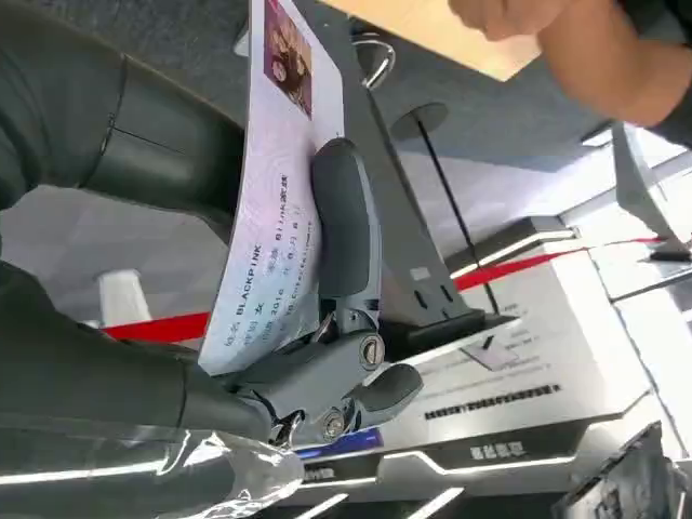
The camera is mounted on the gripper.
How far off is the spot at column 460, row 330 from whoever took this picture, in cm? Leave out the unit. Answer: 104.3
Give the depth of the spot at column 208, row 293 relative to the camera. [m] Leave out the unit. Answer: 3.675
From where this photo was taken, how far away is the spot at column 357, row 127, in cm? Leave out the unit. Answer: 131.5
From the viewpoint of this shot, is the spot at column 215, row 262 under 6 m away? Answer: yes
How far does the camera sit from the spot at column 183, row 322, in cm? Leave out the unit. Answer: 91.0
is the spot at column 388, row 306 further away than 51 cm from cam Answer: yes
